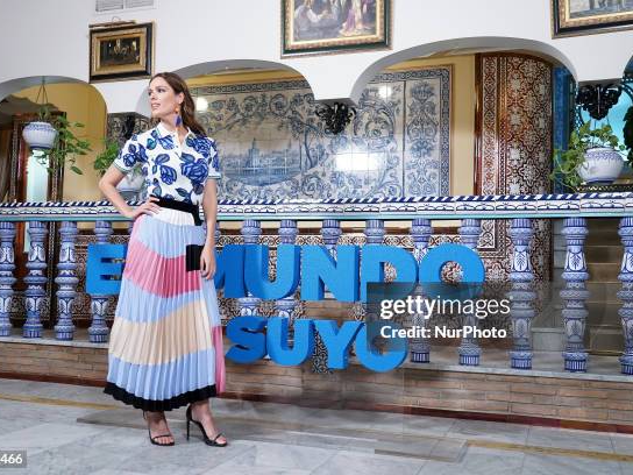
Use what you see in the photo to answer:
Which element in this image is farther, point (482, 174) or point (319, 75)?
point (482, 174)

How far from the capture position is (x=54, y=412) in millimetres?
4388

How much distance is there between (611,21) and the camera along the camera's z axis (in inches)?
188

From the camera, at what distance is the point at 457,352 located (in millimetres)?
4463

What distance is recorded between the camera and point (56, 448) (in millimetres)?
3488

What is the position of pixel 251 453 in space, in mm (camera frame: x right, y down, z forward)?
(-316, 1054, 3514)

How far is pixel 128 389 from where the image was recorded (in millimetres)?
3613

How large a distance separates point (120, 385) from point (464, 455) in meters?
1.76

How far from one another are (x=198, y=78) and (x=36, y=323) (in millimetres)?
4507

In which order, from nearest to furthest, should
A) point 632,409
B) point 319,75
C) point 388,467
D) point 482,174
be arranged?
point 388,467, point 632,409, point 319,75, point 482,174

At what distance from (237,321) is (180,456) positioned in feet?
4.61

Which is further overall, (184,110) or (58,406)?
(58,406)

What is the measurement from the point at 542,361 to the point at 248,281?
1937mm

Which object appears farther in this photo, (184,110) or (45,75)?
(45,75)

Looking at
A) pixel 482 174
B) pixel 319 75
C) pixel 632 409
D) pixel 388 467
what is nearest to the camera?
pixel 388 467

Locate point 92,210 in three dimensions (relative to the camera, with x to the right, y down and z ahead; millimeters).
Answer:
(-1702, -208, 5444)

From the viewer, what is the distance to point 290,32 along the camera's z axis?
5.50m

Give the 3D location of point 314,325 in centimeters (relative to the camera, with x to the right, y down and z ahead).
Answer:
(-1, 55, 452)

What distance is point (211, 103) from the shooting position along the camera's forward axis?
30.0 ft

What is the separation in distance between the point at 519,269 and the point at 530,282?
0.12 meters

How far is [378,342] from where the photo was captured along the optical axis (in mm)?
4215

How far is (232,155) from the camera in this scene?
29.5 feet

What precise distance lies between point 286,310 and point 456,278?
9.45 ft
